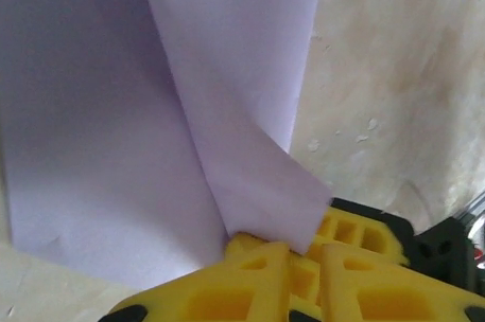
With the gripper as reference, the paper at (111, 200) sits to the left.
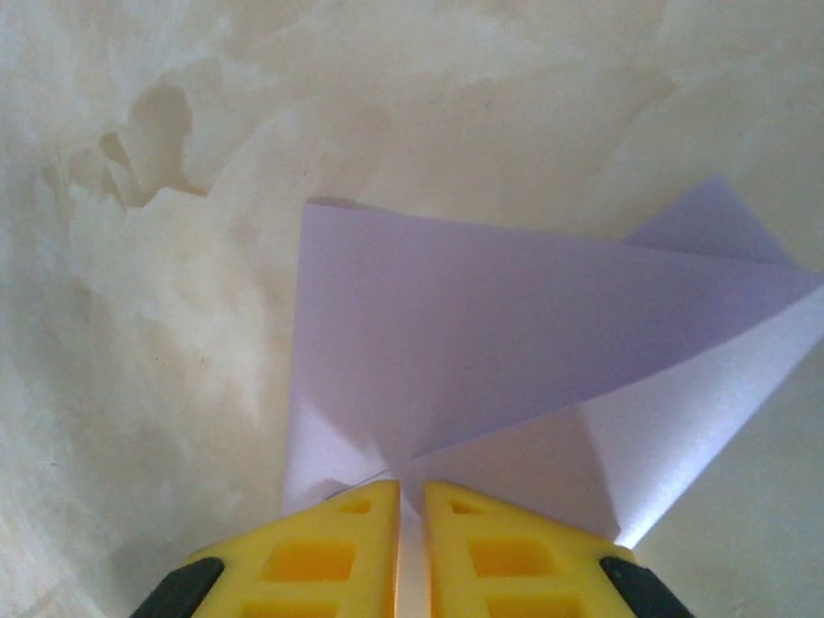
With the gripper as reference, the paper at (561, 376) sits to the right.
